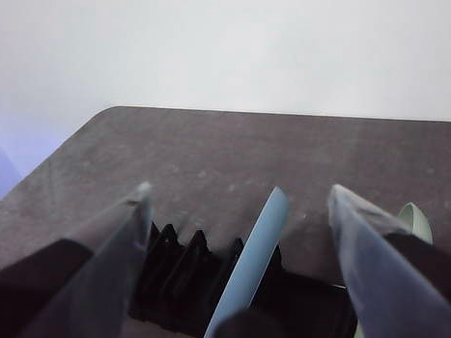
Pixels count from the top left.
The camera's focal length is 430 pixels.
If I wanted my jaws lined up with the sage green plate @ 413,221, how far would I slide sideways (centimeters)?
Right: 15.8 centimeters
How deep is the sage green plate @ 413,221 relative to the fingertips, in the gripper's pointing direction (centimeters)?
Approximately 22.3 centimeters
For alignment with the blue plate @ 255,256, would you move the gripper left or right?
Right
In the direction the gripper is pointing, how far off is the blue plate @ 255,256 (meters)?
Approximately 0.229 meters
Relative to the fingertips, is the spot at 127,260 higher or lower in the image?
Lower
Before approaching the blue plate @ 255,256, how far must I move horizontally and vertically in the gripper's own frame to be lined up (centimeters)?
Right: 1.3 centimeters; down: 20.9 centimeters
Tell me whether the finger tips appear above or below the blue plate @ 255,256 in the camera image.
Above
